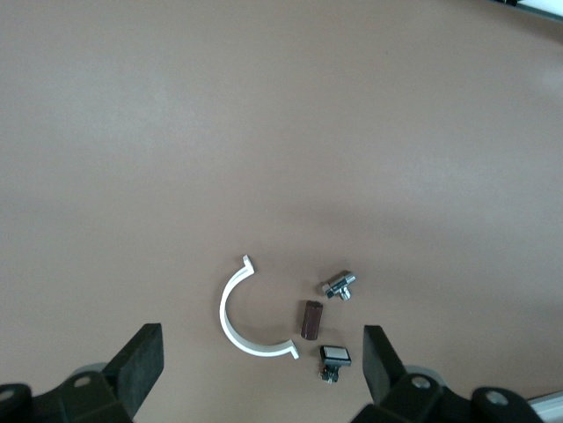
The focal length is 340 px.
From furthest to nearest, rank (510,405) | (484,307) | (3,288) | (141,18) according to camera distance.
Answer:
(484,307) → (3,288) → (141,18) → (510,405)

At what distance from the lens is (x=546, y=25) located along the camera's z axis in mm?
564

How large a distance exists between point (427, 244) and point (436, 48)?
0.33 meters

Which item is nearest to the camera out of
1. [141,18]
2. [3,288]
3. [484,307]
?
[141,18]

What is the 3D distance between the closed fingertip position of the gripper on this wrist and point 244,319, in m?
0.45

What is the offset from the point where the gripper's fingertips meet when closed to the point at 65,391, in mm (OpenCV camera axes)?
(-55, -10, -64)

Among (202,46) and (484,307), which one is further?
(484,307)

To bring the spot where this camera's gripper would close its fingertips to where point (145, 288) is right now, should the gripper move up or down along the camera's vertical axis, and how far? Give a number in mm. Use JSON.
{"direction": "down", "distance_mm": 60}

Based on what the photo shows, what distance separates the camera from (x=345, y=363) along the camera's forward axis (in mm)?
590

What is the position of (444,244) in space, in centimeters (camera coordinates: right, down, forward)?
(28.7, 5.2, 60.7)

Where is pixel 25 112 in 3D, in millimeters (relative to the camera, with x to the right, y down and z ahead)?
(-391, -155, 509)

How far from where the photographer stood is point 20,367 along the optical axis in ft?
1.86

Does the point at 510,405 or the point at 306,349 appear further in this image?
the point at 306,349

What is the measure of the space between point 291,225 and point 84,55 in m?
0.41

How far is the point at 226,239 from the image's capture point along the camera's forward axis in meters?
0.57

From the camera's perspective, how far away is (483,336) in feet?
2.11

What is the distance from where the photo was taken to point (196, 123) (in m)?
0.54

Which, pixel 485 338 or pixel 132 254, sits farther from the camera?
pixel 485 338

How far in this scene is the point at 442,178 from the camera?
1.928 ft

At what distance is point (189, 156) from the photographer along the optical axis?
54.2 centimetres

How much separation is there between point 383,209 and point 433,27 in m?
0.30

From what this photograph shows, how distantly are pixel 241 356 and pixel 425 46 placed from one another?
1.999ft

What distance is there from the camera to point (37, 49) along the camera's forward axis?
0.50 meters

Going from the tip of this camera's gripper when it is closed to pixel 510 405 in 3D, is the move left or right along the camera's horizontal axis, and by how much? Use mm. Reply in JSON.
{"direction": "right", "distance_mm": 72}

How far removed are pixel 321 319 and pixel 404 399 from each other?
526 millimetres

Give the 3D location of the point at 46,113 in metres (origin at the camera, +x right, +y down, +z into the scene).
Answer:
(-0.361, -0.154, 0.512)

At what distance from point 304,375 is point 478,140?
0.52m
